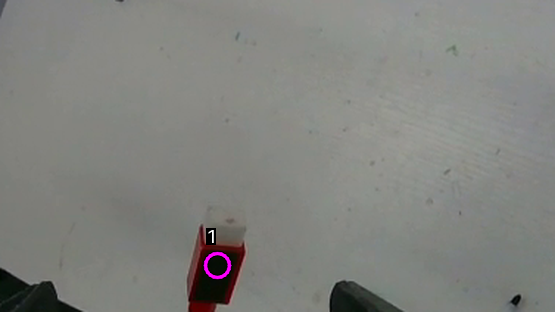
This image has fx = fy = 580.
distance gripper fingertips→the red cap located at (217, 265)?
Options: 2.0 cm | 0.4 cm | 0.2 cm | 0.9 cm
2.0 cm
